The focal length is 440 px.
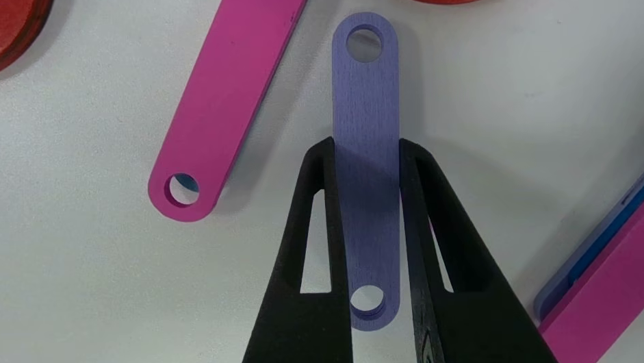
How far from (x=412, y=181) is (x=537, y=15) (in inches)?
2.62

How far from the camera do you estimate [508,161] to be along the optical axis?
133 millimetres

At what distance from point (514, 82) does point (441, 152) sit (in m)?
0.030

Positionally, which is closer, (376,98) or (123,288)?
(376,98)

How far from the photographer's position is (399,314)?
0.467 feet

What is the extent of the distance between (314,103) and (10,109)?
9.0 centimetres

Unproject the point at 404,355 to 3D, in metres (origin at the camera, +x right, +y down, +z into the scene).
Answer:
(0.027, 0.057, 0.145)

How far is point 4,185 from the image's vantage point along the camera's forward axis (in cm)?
13.6

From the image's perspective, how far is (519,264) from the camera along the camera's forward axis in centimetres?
13.9

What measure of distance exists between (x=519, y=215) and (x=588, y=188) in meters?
0.023

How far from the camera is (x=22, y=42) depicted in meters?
0.124

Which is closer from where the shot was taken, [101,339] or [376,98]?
[376,98]

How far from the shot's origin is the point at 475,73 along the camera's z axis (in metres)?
0.128

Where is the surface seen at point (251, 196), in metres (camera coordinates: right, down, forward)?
(-0.021, 0.004, 0.136)

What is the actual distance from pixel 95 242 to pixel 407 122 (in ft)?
0.337

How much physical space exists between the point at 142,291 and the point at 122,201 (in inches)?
1.16

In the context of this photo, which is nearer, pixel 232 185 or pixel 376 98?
pixel 376 98

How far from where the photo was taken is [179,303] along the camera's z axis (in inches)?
5.60

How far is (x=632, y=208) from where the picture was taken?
12.9 cm

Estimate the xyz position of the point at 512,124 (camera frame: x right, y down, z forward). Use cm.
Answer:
(5.8, -1.7, 13.1)

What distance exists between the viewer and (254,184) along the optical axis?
0.443ft
